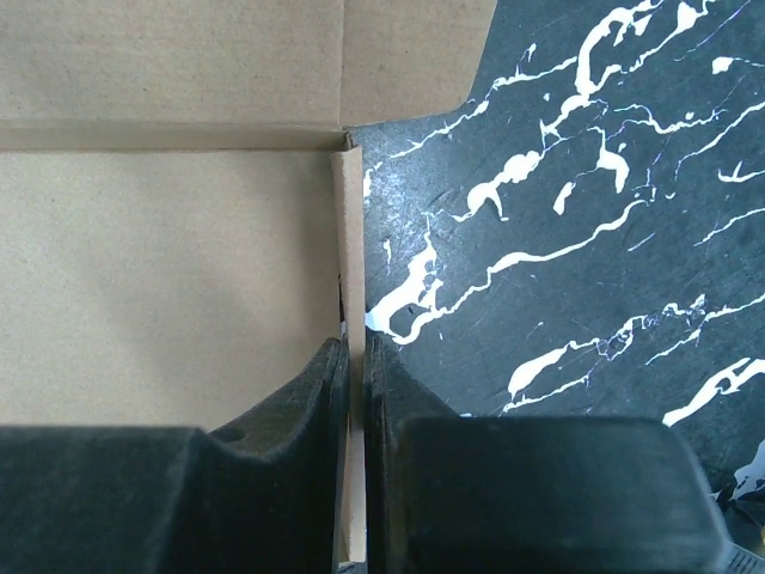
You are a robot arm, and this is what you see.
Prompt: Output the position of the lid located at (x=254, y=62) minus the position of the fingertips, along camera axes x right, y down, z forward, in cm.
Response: (-2.9, -8.2, -1.6)

